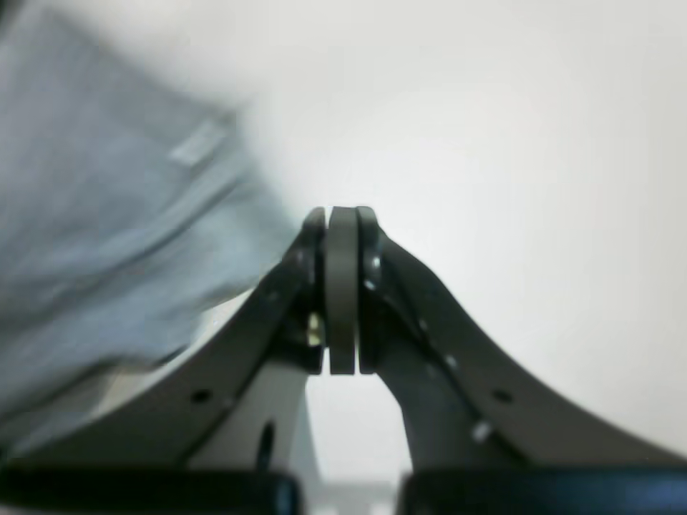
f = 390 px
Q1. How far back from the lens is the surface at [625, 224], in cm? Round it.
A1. 25

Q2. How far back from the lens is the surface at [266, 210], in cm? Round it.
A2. 22

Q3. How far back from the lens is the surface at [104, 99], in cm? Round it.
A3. 22

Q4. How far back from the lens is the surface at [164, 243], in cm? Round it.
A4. 21

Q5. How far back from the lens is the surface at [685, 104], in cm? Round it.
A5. 26

